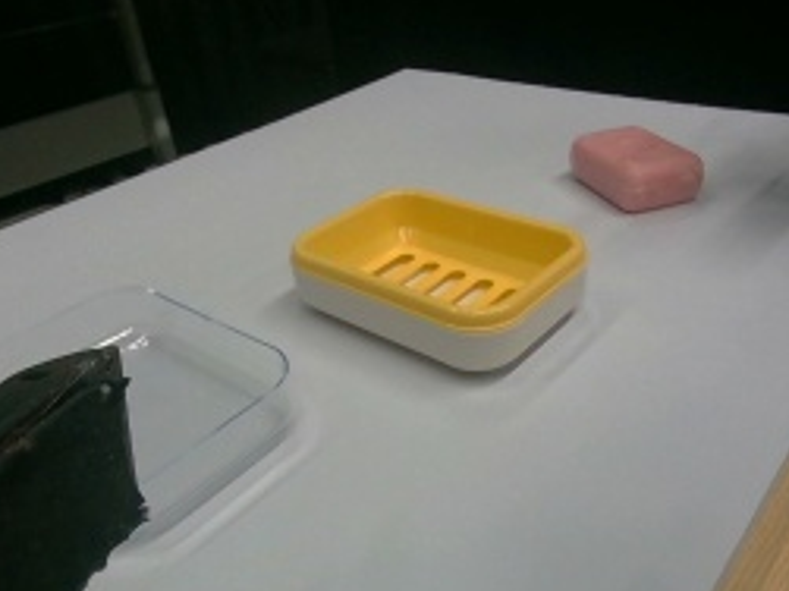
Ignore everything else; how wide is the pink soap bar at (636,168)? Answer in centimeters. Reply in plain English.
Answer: Something like 8.0 cm.
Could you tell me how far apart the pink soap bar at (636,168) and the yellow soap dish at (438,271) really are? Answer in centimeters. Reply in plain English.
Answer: The distance is about 14.5 cm.
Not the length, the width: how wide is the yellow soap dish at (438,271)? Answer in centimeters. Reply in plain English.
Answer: I'd estimate 13.7 cm.
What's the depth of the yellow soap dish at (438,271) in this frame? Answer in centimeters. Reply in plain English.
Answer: Its depth is about 35.9 cm.
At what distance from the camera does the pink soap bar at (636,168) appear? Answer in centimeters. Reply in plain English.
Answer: The camera is 40.5 cm from the pink soap bar at (636,168).
